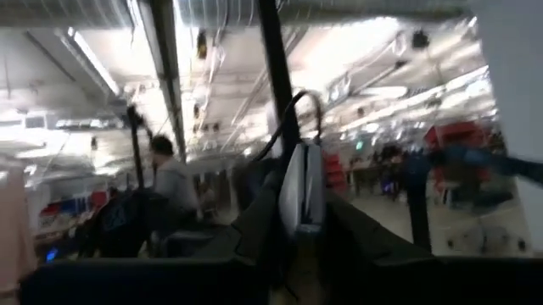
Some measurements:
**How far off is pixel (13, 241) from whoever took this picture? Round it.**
217 cm

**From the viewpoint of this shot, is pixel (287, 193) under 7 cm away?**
no

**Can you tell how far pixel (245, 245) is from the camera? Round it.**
6 cm

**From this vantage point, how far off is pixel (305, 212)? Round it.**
7 cm

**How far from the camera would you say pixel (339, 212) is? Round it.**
8 cm

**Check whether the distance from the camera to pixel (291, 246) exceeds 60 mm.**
yes

